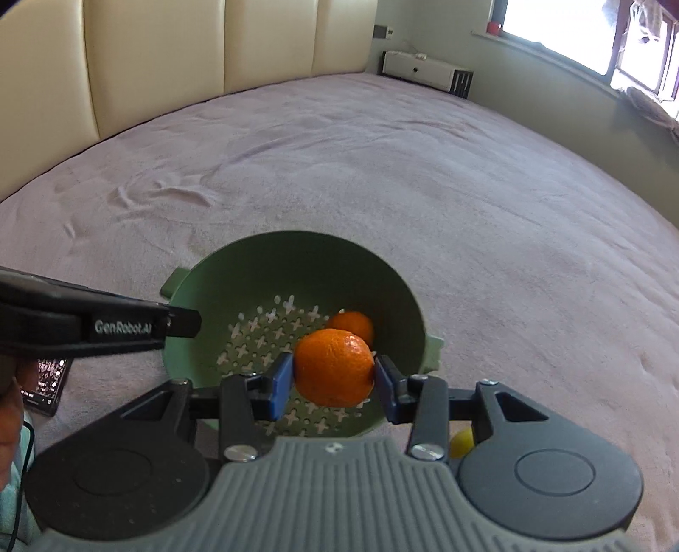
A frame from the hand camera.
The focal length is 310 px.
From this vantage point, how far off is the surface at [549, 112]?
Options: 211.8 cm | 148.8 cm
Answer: 148.8 cm
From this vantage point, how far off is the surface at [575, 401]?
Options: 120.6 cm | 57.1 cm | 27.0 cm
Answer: 27.0 cm
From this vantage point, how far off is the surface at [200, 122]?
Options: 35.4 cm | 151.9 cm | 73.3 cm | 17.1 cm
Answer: 73.3 cm
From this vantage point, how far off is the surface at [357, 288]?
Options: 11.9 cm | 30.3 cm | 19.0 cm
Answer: 30.3 cm
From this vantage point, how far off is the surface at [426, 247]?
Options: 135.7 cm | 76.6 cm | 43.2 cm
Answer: 43.2 cm
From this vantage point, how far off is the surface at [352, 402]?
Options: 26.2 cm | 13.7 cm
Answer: 13.7 cm
